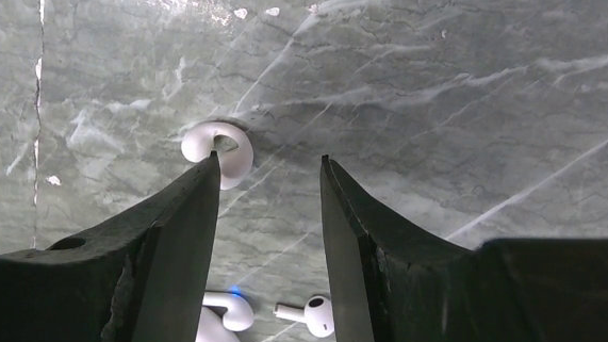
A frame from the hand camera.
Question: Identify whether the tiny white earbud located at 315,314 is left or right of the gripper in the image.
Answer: right

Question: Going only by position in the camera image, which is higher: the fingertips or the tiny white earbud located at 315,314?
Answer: the fingertips

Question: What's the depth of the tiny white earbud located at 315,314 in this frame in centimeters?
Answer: 20.0

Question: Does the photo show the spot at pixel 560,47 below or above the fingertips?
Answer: above

